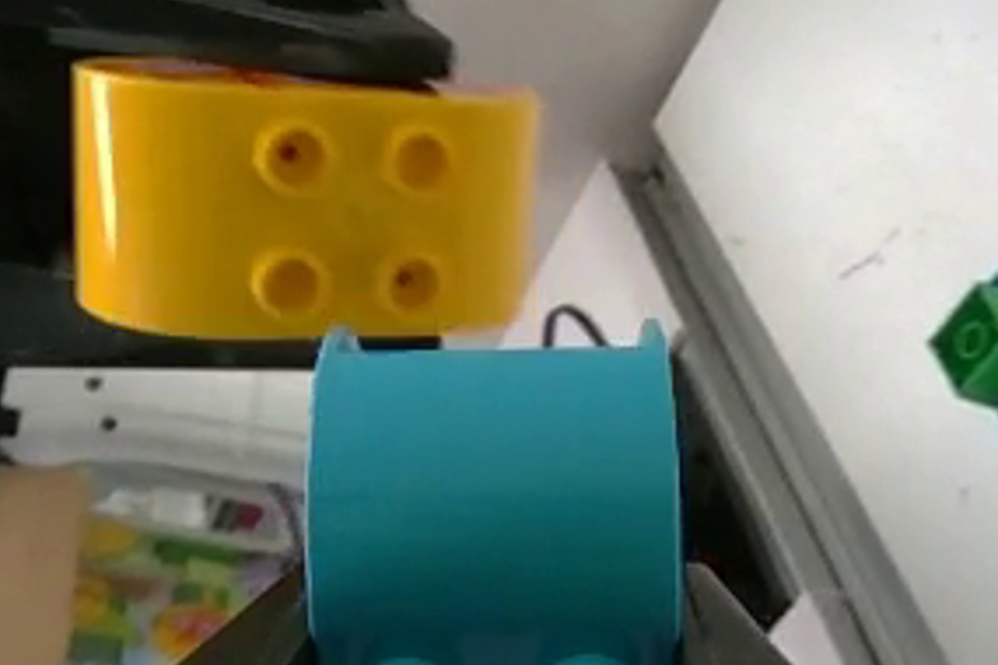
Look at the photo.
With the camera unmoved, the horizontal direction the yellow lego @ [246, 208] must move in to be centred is right.
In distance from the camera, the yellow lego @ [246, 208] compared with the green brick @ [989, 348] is closer.
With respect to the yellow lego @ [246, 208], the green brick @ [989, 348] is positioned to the right in the frame.
